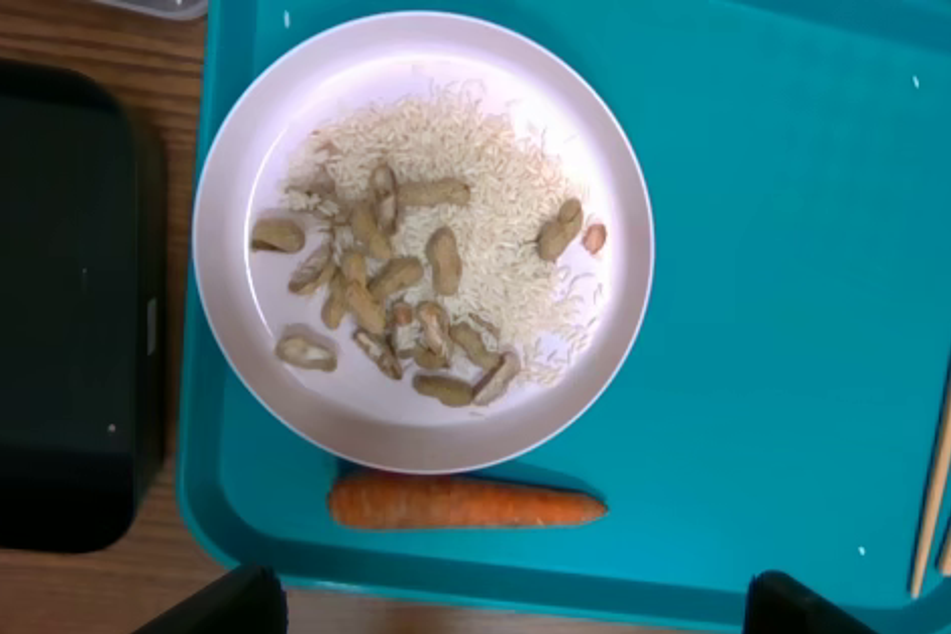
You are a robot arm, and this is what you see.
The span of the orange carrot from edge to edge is 22 millimeters.
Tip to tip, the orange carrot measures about 127 millimeters.
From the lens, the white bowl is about 257 millimeters away.
